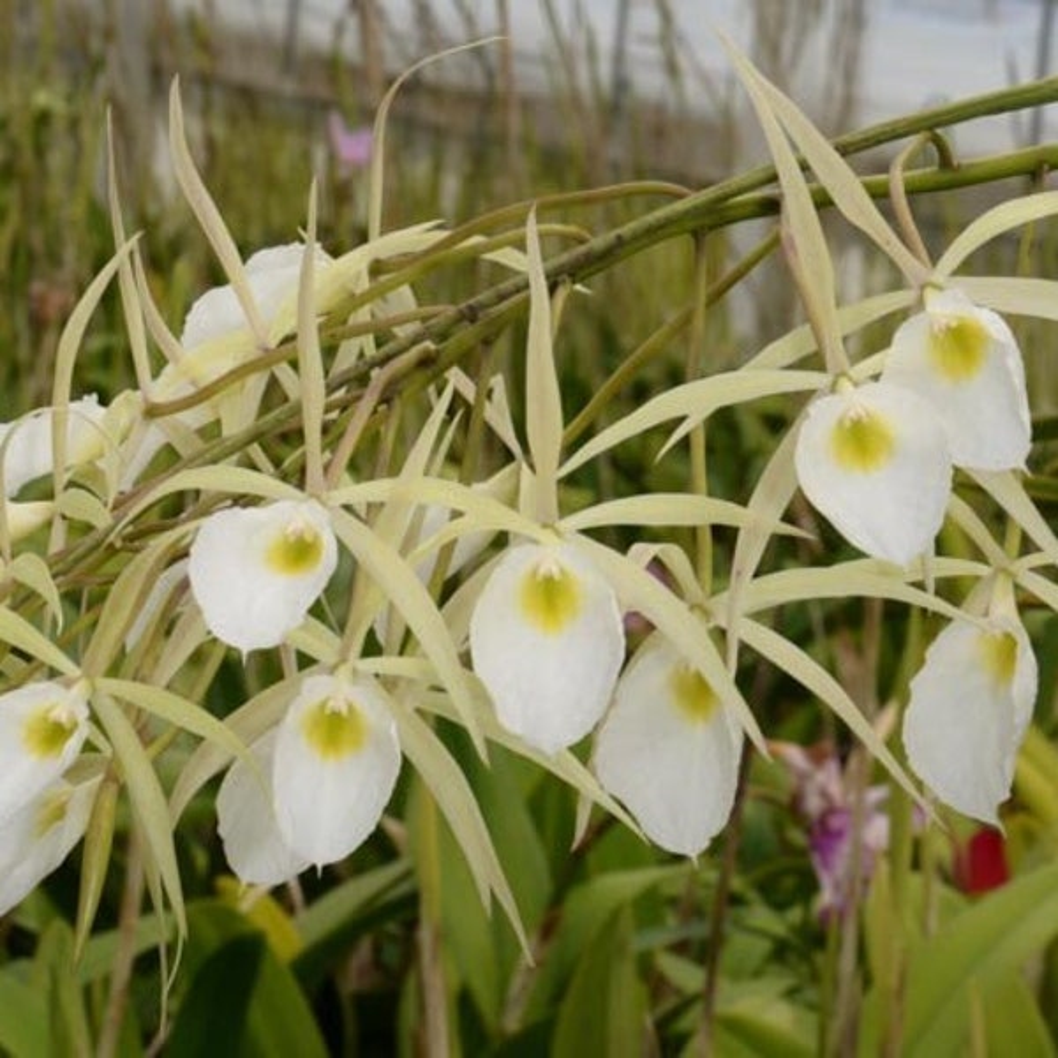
[request] How far does the camera sit from the purple flower at 834,822? Round it.
[reply] approx. 129cm
[request] How far does the camera sit from the green flower stem at 700,429? Round it.
[reply] approx. 71cm
[request] How far does the camera sit from the red object at 983,863? Round it.
[reply] approx. 131cm
[request] How far does the camera sit from the surface at 833,418? Round it.
[reply] approx. 68cm
[request] How far does the camera sit from the white orchid flower at 219,342? Round it.
[reply] approx. 77cm
[request] How far does the camera sit from the surface at 626,760? Round it.
[reply] approx. 71cm
